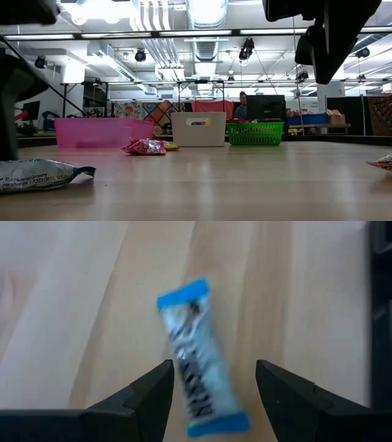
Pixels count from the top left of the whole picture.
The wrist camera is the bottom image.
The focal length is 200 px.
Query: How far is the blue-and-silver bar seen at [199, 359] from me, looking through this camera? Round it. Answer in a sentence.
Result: Judging by eye, the blue-and-silver bar seen at [199, 359] is 4 inches from the camera.
